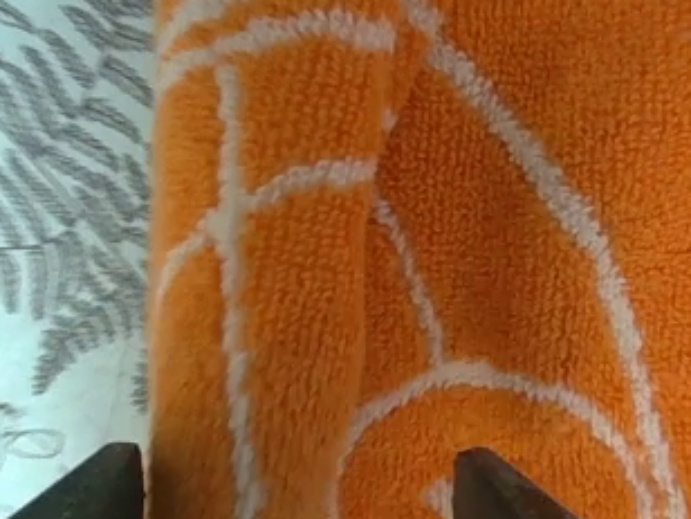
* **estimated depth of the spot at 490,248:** 158 mm
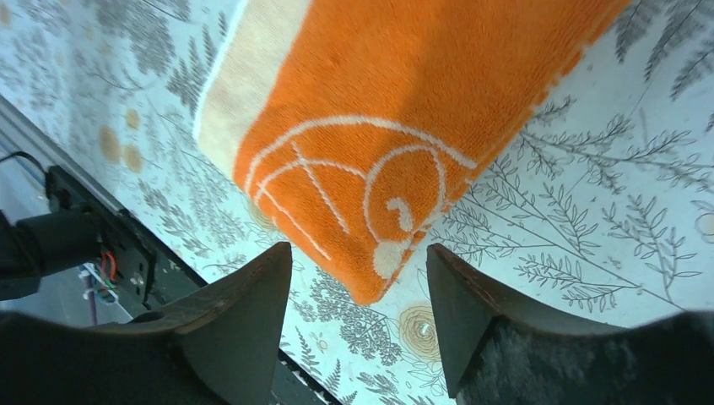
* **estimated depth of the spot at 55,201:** 437 mm
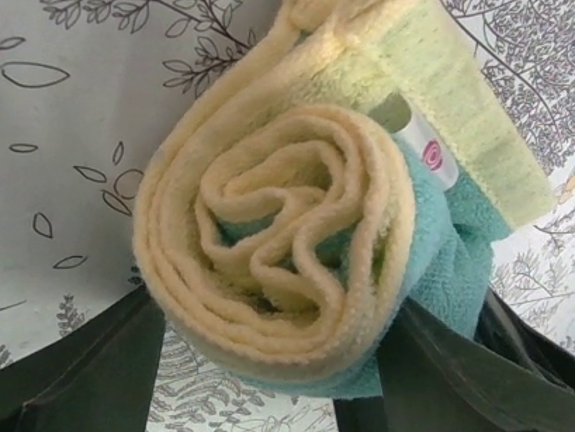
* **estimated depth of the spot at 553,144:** 235 mm
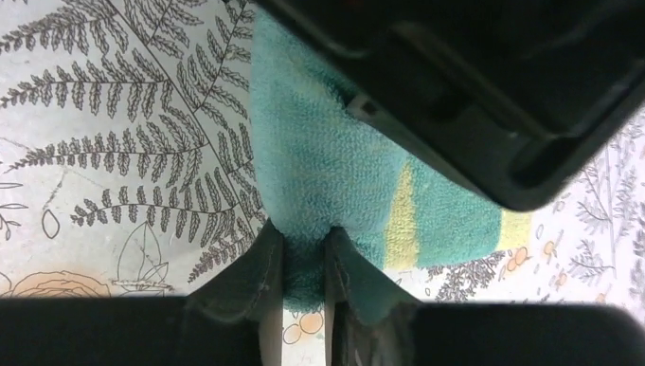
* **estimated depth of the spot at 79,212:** 126 mm
